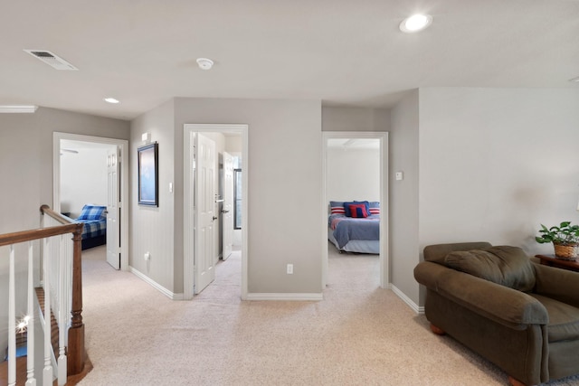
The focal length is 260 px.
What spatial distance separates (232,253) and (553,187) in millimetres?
4732

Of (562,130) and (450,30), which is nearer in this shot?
(450,30)

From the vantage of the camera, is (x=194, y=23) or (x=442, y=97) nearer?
(x=194, y=23)

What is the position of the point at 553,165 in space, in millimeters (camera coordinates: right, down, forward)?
(2763, -284, 2715)

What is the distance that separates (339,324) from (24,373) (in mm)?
2732

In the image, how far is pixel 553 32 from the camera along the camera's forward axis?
5.74 ft

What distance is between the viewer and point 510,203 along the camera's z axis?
8.84 ft

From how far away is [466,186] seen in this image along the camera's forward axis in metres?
2.69

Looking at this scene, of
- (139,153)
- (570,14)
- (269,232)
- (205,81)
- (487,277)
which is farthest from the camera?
(139,153)

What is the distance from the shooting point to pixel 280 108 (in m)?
2.99

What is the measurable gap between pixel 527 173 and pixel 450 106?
1.08 meters

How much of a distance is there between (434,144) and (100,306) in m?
3.95

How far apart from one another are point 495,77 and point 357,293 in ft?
8.76

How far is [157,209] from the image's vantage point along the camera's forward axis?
3.29m

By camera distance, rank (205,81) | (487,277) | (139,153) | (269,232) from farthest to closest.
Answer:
(139,153) → (269,232) → (205,81) → (487,277)

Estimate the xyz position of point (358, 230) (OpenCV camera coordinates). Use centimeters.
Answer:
(134, 72, 502)

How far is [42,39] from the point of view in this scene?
1.81 metres

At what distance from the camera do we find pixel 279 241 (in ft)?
9.86

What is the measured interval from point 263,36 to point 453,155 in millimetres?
2187

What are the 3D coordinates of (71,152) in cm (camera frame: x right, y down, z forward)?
(-521, -98, 621)

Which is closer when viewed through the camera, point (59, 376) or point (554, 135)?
point (59, 376)

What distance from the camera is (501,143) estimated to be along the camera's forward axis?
2689mm

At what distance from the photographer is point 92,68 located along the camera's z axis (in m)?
2.25
